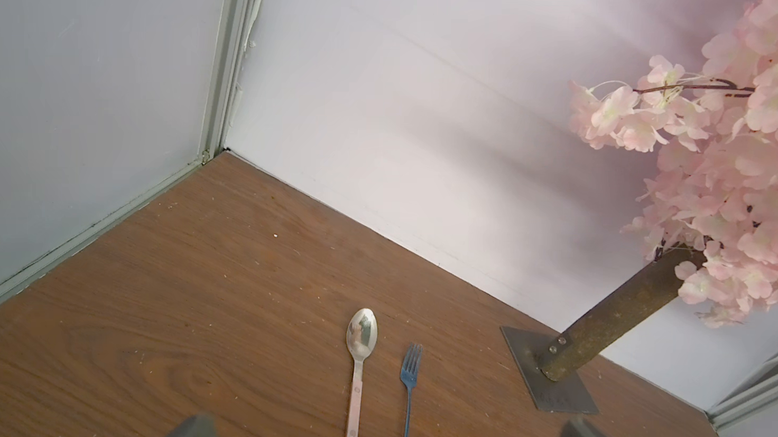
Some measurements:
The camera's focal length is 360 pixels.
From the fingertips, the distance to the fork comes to 43.7 centimetres.
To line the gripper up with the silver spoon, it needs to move 2.6 centimetres to the left.
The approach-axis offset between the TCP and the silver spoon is 30.3 centimetres.
